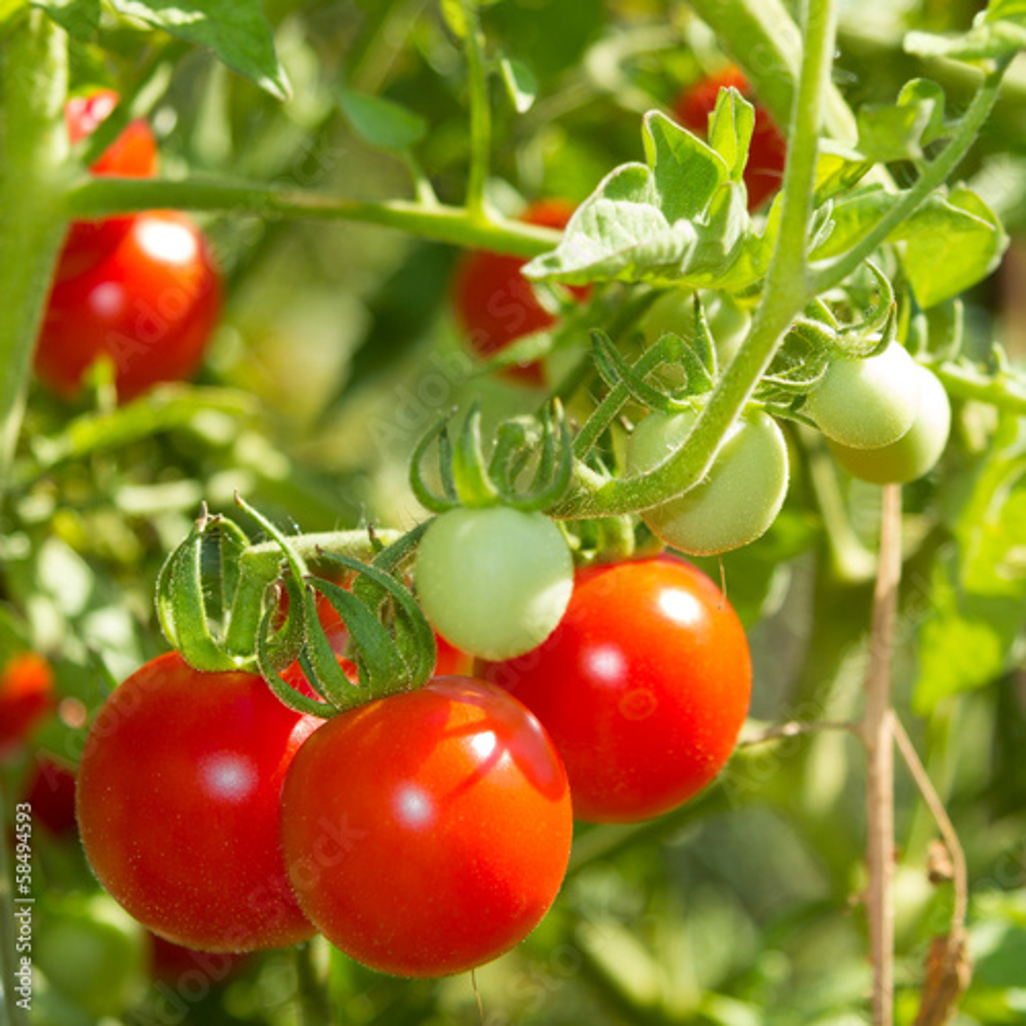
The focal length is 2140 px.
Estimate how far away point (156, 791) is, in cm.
23.1
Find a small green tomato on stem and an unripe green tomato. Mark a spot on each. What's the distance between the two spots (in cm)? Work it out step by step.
Small green tomato on stem: at (721, 489), depth ≈ 21.9 cm
Unripe green tomato: at (493, 579), depth ≈ 20.6 cm
Offset in the image plane ≈ 2.5 cm
Depth offset = 21.9 − 20.6 = 1.3 cm
Total distance = √(offset in the image plane² + depth offset²) = √(2.5² + 1.3²) = 2.8 cm
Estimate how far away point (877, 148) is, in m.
0.220
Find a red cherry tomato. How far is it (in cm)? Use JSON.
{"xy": [427, 827], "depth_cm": 21.7}
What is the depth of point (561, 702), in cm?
24.5
